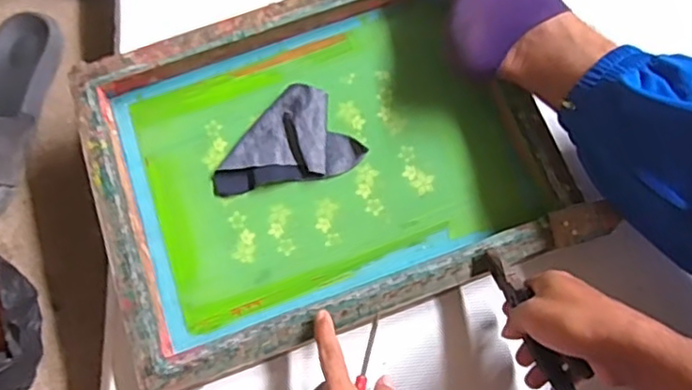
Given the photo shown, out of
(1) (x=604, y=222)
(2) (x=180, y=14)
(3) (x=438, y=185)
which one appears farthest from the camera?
(2) (x=180, y=14)

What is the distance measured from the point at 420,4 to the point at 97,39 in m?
0.40

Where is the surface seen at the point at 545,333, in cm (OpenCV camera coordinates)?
(15.4, 10.7, 48.1)

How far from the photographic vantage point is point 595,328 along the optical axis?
448mm

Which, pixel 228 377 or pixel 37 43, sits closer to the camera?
pixel 228 377

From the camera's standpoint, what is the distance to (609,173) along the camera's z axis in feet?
1.83

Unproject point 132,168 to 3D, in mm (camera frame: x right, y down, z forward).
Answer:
(-233, -29, 686)

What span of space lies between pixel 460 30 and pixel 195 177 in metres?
0.32

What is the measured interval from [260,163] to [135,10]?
25.4 cm

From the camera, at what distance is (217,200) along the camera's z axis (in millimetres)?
670

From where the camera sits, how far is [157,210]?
676mm

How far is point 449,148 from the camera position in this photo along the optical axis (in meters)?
0.66

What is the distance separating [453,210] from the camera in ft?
2.12

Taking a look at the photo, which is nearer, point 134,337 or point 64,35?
point 134,337

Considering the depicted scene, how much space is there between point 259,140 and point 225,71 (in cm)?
9.5

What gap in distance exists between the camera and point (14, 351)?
0.60 meters

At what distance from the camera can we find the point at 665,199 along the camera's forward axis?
0.52 m

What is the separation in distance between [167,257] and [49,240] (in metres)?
0.19

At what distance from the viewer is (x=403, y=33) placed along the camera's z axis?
0.70 metres

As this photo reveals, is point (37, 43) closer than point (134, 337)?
No

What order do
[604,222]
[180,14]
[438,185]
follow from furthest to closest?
[180,14] → [438,185] → [604,222]

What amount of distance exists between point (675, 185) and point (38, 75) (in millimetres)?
718

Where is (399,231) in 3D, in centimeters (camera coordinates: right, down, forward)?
(5.6, 3.8, 64.7)
